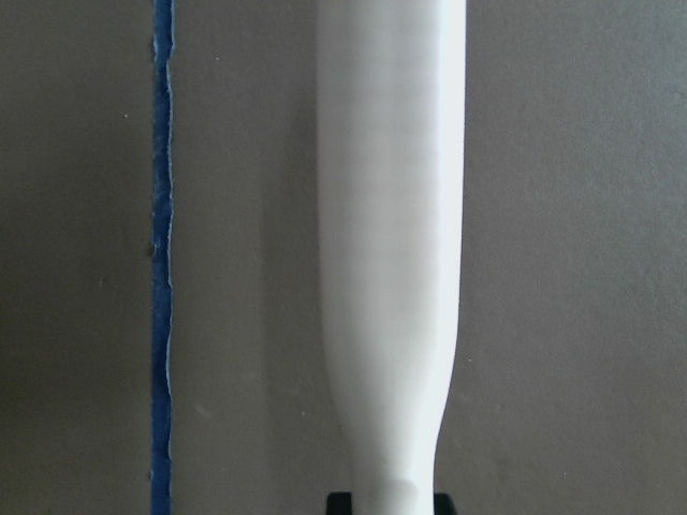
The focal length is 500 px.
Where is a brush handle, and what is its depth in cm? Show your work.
Position in the image: (390, 54)
Endpoints: (321, 257), (458, 257)
Apparent span = 458 − 321 = 137 px
Physical span ≈ 3.8 cm
Depth = focal length × physical span ÷ apparent span = 500 × 3.8 ÷ 137 = 13.9 cm
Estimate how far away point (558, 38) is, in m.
0.224
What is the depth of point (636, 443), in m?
0.238
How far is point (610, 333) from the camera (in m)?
0.234
